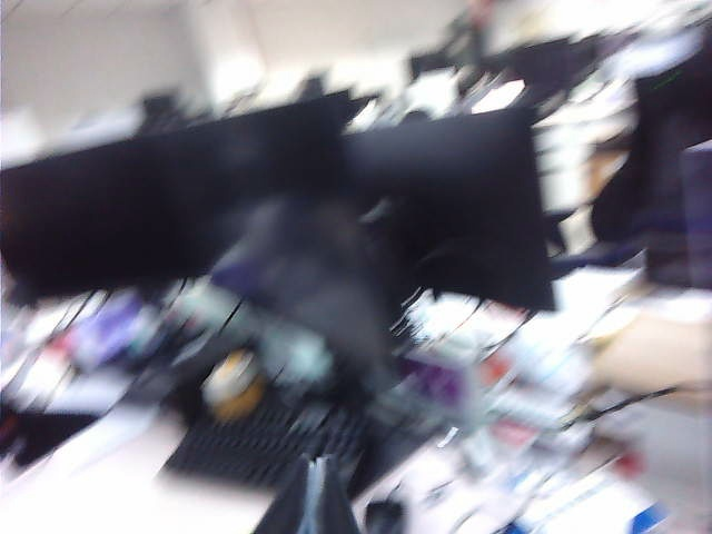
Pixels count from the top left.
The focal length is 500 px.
how far away is the monitors seen at column 278, row 200 from the camera in this shot
[m]
Answer "unknown" if you can't see it. About 0.67 m.
What is the Euclidean distance between the surface at column 336, row 58 and the surface at column 92, row 71 in m? About 1.95 m.
